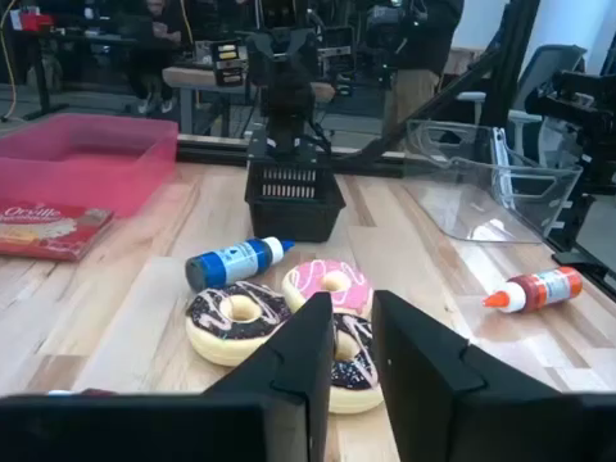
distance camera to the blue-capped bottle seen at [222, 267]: 0.376m
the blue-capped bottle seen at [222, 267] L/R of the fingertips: left
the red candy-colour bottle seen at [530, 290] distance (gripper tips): 0.350m
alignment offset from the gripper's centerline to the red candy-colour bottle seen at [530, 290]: 0.194m right and 0.131m down
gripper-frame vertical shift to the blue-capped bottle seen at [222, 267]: 0.101m down
